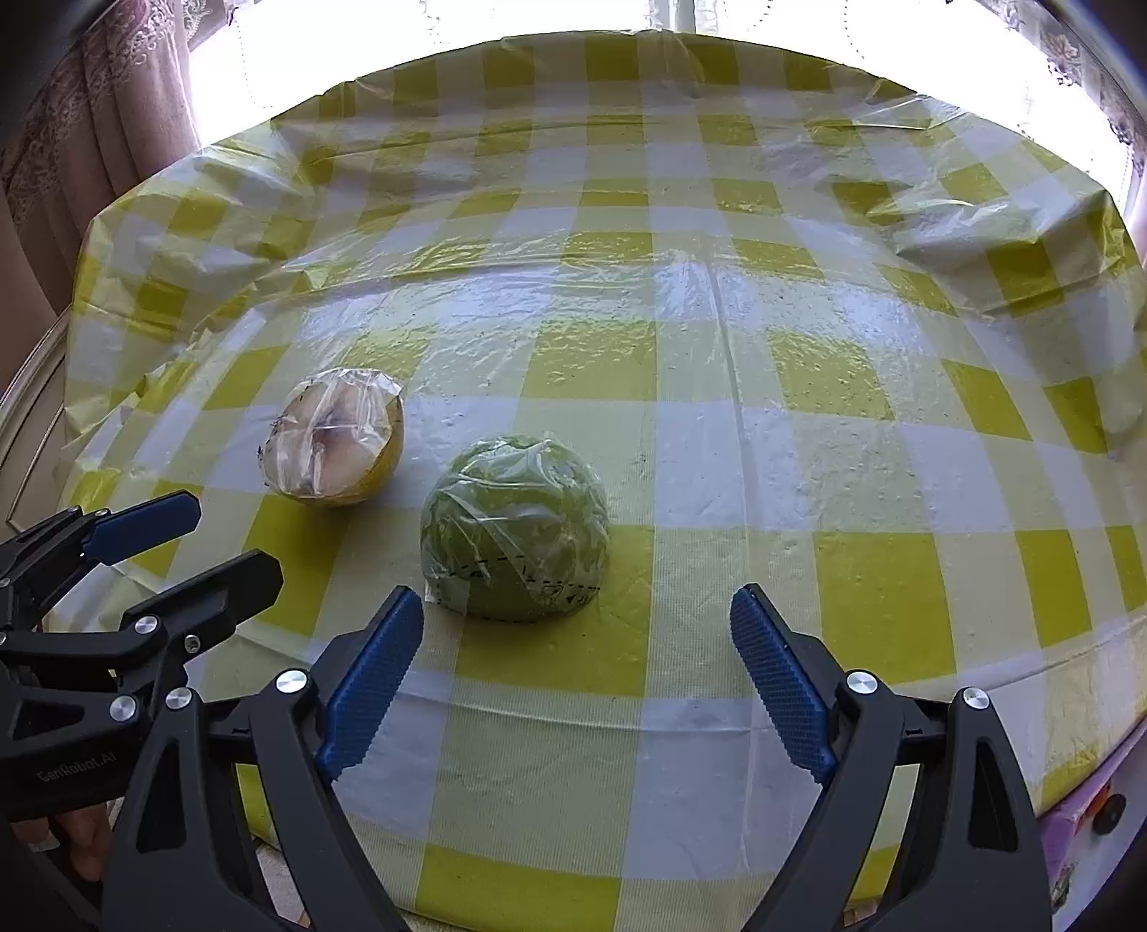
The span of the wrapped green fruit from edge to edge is 0.055 m.
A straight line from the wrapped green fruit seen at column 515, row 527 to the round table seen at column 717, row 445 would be 0.086 m long.
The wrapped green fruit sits 0.113 m from the camera.
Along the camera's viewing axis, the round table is 0.158 m out.
